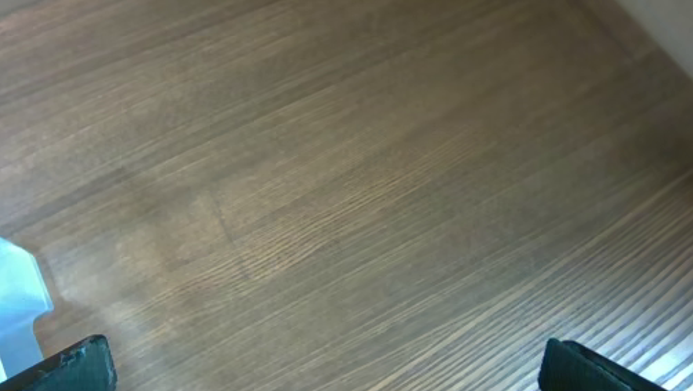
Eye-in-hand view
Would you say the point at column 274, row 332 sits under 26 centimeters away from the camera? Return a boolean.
False
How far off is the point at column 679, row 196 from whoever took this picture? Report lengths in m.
0.420 meters.
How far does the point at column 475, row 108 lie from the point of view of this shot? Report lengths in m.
0.439 meters.
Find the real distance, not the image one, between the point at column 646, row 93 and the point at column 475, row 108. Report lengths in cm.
18.0 centimeters.
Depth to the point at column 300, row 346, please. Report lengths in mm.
361 millimeters.
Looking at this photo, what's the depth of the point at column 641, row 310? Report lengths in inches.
15.1 inches.
